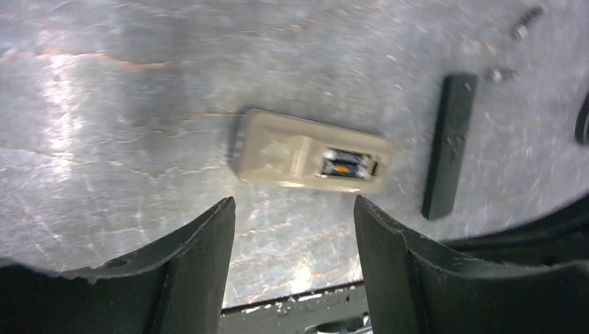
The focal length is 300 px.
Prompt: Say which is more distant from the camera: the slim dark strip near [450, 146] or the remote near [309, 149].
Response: the slim dark strip

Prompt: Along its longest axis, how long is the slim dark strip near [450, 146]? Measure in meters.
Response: about 0.151 meters

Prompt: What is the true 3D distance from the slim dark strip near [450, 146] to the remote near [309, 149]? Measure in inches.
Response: about 6.5 inches

